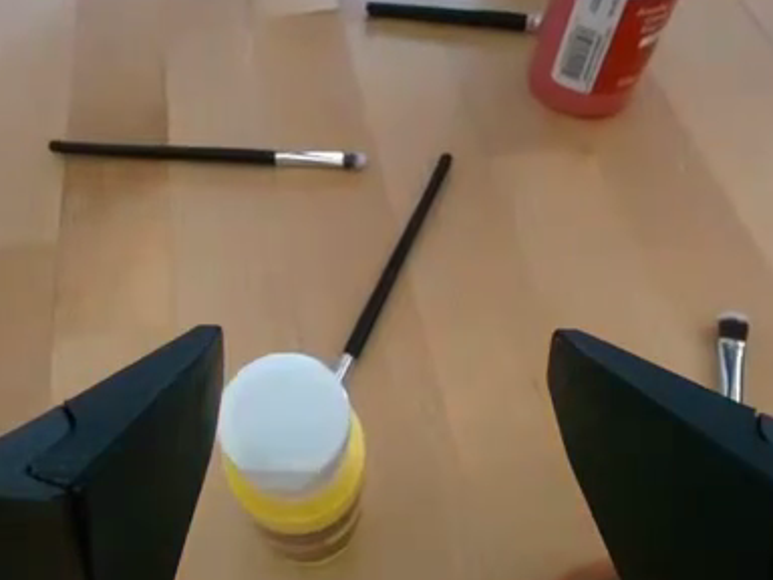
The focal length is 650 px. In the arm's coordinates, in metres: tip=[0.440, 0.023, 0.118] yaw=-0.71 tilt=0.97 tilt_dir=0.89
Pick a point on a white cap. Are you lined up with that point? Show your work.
White cap: pixel (284, 403)
Where the gripper would land, going straight down: (371, 525)
Offset right in the picture ≈ -0.019 m
Offset up in the picture ≈ 0.001 m
Picture right, in the arm's axes = (cos(yaw), sin(yaw)) = (cos(-0.71), sin(-0.71)) = (0.758, -0.652)
Picture up, in the arm's axes = (-sin(yaw), cos(yaw)) = (0.652, 0.758)
Move = offset right × picture right + offset up × picture up = -0.019 × (0.758, -0.652) + 0.001 × (0.652, 0.758) = (-0.014, 0.013) m
New position = tip + move = (0.440, 0.023) + (-0.014, 0.013) = (0.426, 0.036) m
Distance to move = √((-0.014)² + 0.013²) = 0.019 m
Lined up (within 0.02 m)? 0.019 < 0.02, so yes
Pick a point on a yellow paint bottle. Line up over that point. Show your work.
Yellow paint bottle: pixel (292, 450)
Where the gripper would land, going straight down: (371, 525)
Offset right in the picture ≈ -0.017 m
Offset up in the picture ≈ -0.008 m (measured in the arm's xy plane; from this camera angle, the point appears above the landing spot)
Picture right, in the arm's axes = (cos(yaw), sin(yaw)) = (cos(-0.71), sin(-0.71)) = (0.758, -0.652)
Picture up, in the arm's axes = (-sin(yaw), cos(yaw)) = (0.652, 0.758)
Move = offset right × picture right + offset up × picture up = -0.017 × (0.758, -0.652) + (-0.008) × (0.652, 0.758) = (-0.018, 0.005) m
New position = tip + move = (0.440, 0.023) + (-0.018, 0.005) = (0.422, 0.028) m
Distance to move = √((-0.018)² + 0.005²) = 0.019 m
Lined up to begin with (within 0.02 m)? 0.019 < 0.02, so yes
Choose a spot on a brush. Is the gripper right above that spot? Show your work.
Brush: pixel (731, 325)
Where the gripper would land, going straight down: (371, 525)
Offset right in the picture ≈ 0.134 m
Offset up in the picture ≈ 0.065 m
Picture right, in the arm's axes = (cos(yaw), sin(yaw)) = (cos(-0.71), sin(-0.71)) = (0.758, -0.652)
Picture up, in the arm's axes = (-sin(yaw), cos(yaw)) = (0.652, 0.758)
Move = offset right × picture right + offset up × picture up = 0.134 × (0.758, -0.652) + 0.065 × (0.652, 0.758) = (0.144, -0.038) m
New position = tip + move = (0.440, 0.023) + (0.144, -0.038) = (0.584, -0.015) m
Distance to move = √(0.144² + (-0.038)²) = 0.149 m
Lined up (within 0.02 m)? 0.149 ≥ 0.02, so no
